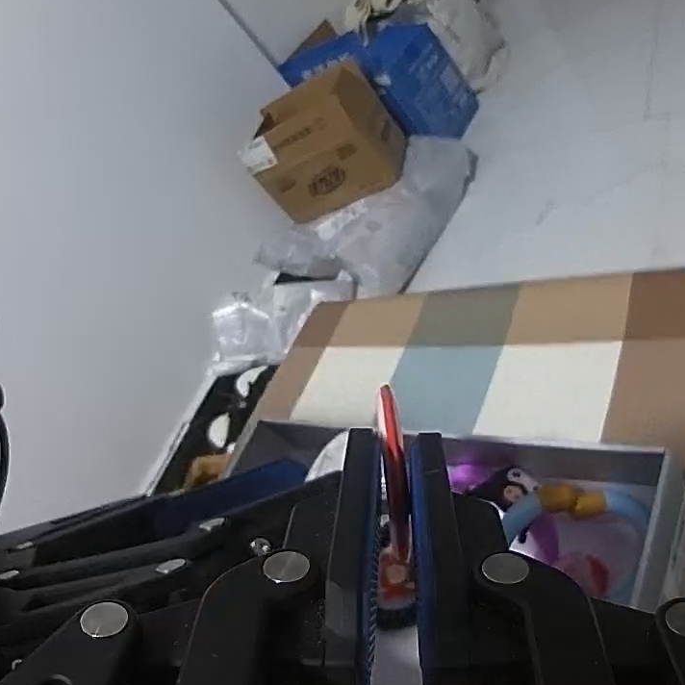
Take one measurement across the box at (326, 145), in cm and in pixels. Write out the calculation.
Real span ≈ 29.2 cm
Endpoints: (264, 187), (385, 108)
Span in pixels = sqrt((385 - 264)^2 + (187 - 108)^2) = 145 px
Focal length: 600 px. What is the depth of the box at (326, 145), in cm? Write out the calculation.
Depth = focal length * real span / span in pixels = 600 * 29.2 / 145 = 120.8 cm
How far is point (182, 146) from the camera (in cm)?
112.4
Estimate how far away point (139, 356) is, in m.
1.035
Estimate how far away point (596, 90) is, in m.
1.218
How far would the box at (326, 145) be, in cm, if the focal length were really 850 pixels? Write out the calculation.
Depth = focal length * real span / span in pixels = 850 * 29.2 / 145 = 171.2 cm
